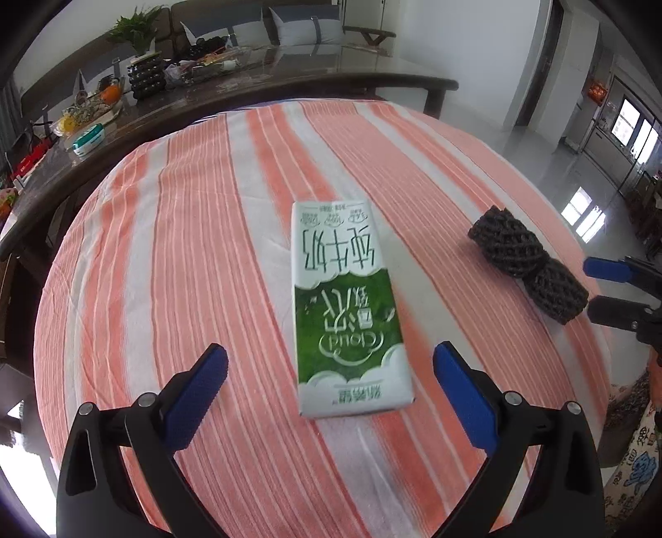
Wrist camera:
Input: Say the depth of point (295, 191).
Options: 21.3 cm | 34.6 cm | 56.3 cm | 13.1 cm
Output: 21.3 cm
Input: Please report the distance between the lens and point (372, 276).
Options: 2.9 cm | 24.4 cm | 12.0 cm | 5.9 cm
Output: 12.0 cm
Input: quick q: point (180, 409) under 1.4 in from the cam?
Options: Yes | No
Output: No
